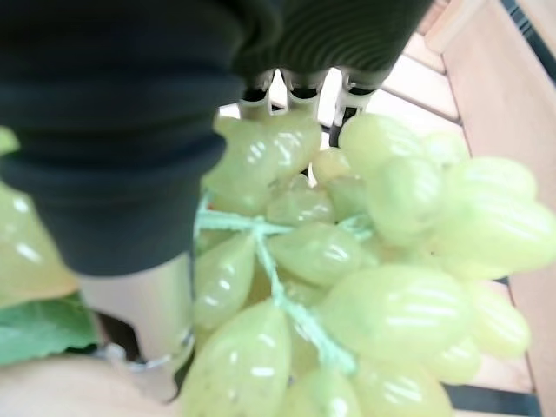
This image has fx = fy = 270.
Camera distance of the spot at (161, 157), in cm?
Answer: I'd estimate 5.0 cm.
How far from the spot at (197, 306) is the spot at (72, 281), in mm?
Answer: Around 38 mm.
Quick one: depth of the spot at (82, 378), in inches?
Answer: Its depth is about 5.9 in.
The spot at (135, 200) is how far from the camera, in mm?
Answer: Maybe 51 mm.
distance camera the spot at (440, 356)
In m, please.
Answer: Around 0.088 m.
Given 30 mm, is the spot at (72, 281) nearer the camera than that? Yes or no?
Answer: no
